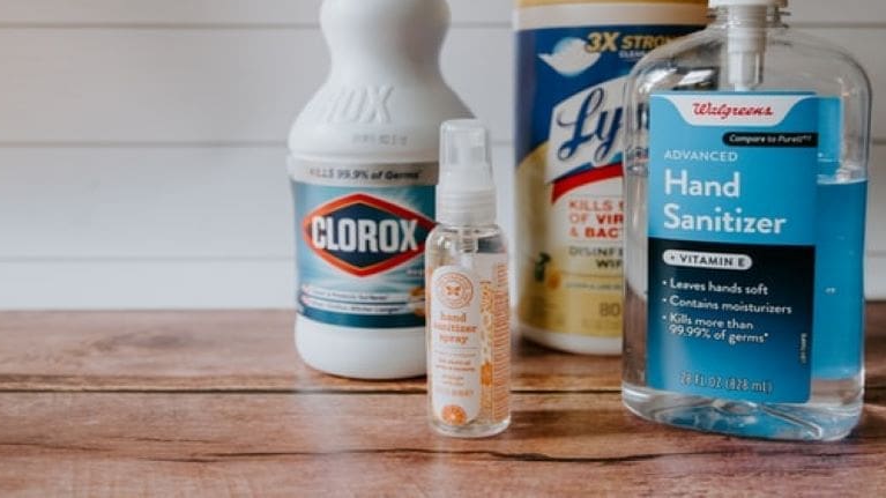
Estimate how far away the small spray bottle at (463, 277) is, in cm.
52.0
